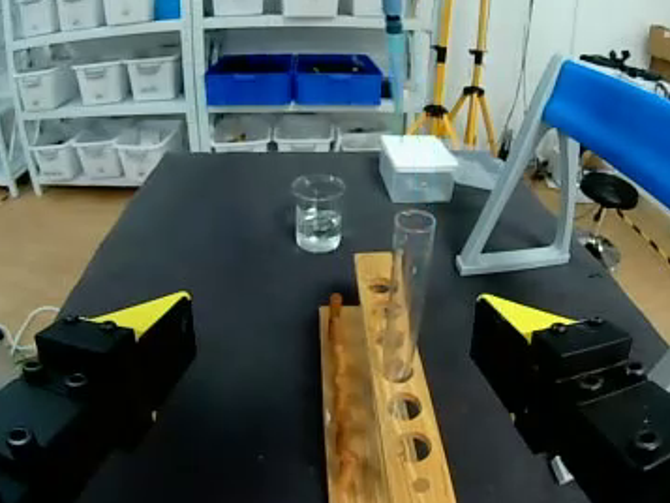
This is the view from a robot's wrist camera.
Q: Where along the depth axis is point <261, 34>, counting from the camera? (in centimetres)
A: About 205.5 centimetres
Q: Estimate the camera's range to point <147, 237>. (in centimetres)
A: About 51.1 centimetres
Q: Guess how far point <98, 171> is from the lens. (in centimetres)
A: About 191.4 centimetres
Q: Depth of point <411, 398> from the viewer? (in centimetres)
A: About 24.7 centimetres
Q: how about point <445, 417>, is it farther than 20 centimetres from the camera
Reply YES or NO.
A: YES
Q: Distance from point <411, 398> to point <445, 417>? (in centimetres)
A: About 9.7 centimetres
